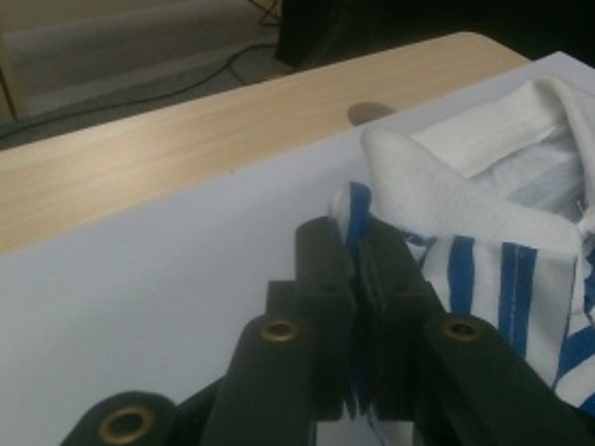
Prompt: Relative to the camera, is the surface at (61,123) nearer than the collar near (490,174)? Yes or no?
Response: no

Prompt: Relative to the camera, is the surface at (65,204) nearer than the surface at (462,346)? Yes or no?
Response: no

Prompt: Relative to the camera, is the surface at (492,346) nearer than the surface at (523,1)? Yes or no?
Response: yes

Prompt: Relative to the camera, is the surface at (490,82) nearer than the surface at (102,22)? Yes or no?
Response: yes

